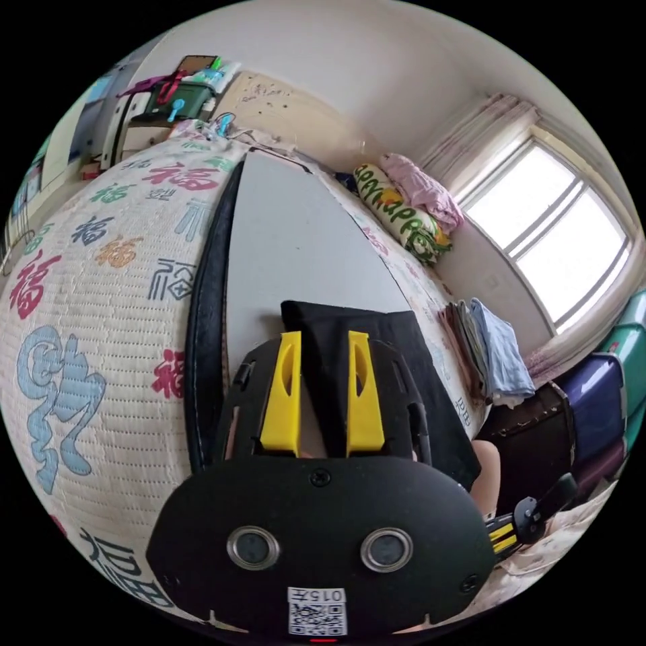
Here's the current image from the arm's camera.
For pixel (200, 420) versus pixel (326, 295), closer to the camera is pixel (200, 420).
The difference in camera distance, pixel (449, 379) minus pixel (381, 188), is -35.5 inches.
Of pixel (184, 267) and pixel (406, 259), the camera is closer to pixel (184, 267).
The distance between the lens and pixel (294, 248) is 15.8 inches.
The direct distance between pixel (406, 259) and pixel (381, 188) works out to 35.5 inches.
